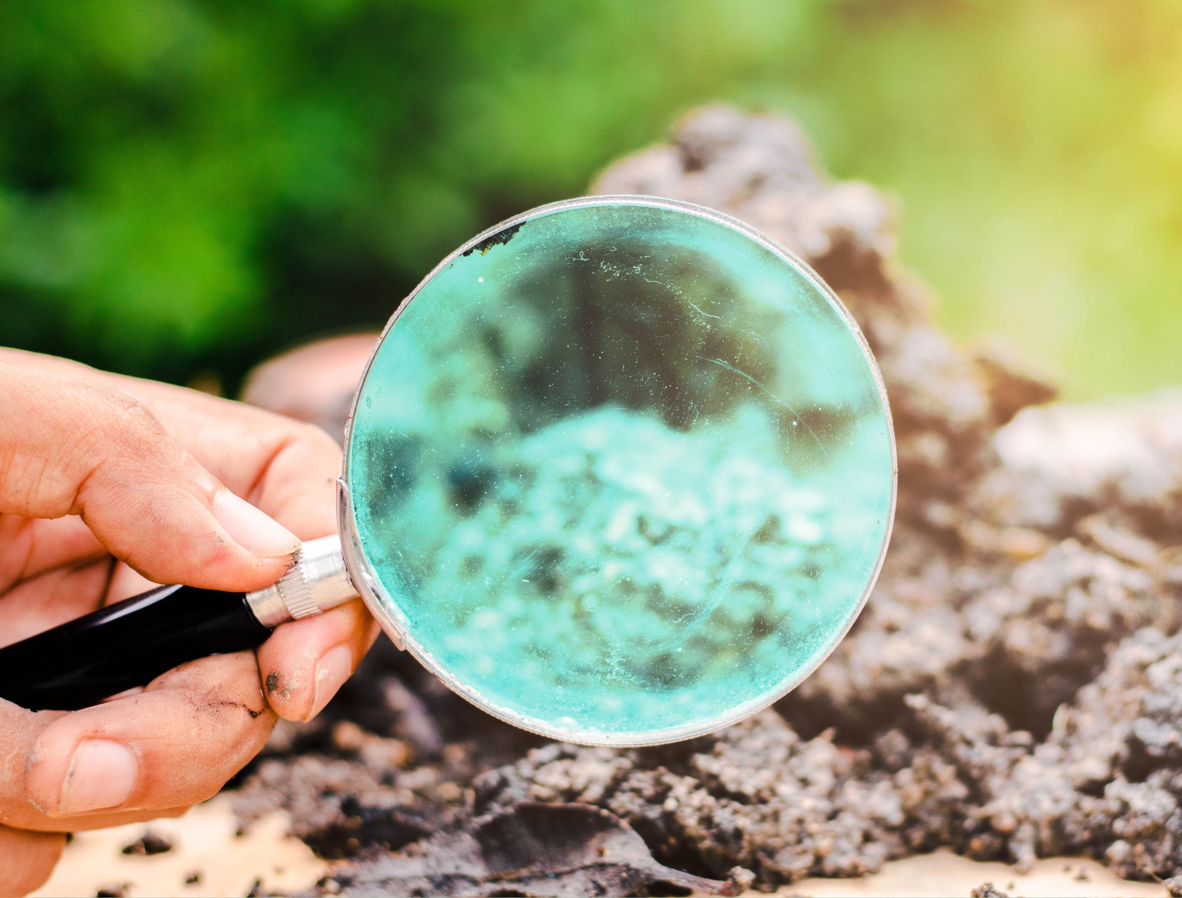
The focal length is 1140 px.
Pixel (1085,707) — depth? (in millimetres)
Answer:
176 mm
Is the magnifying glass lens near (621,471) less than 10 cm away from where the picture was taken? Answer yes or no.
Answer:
No
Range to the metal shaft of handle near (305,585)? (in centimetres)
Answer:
16.3 cm
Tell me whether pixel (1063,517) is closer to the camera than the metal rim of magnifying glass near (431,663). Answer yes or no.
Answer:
No
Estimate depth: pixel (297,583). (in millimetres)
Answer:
163 mm
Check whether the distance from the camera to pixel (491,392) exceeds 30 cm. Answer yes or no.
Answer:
No
